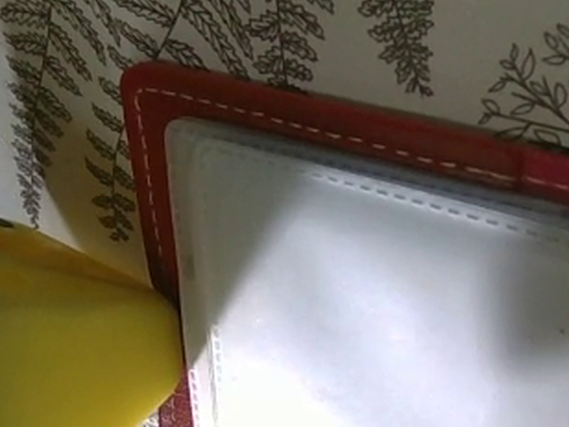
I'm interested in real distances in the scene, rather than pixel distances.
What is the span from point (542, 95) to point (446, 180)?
0.044 ft

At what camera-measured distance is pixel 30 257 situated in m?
0.12

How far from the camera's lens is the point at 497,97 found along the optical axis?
7.6 cm

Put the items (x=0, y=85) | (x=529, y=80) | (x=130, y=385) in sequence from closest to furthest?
(x=529, y=80) < (x=130, y=385) < (x=0, y=85)

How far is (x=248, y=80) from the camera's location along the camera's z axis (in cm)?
9.5

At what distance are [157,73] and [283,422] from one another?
5.3 centimetres

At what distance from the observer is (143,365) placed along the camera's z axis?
0.11 m

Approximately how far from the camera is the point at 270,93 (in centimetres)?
9.2

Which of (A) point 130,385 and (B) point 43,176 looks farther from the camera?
(B) point 43,176

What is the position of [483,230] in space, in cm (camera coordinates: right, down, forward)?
(2.1, 0.2, 7.4)

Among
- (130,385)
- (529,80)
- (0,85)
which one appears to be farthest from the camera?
(0,85)

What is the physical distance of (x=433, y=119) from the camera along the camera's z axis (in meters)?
0.08

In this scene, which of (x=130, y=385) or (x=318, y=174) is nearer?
(x=318, y=174)

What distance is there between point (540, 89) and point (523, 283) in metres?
0.02

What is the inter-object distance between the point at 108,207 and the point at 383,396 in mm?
58

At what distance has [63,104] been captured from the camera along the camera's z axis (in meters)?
0.12

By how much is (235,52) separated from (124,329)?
4.2cm

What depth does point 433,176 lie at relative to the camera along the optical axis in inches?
3.13

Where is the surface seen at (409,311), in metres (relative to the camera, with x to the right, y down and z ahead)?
(0.015, 0.011, 0.083)

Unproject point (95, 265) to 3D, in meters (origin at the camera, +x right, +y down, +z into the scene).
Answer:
(-0.031, 0.009, 0.122)

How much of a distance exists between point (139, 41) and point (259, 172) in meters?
0.03

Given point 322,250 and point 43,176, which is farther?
point 43,176

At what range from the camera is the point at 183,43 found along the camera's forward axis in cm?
10.0
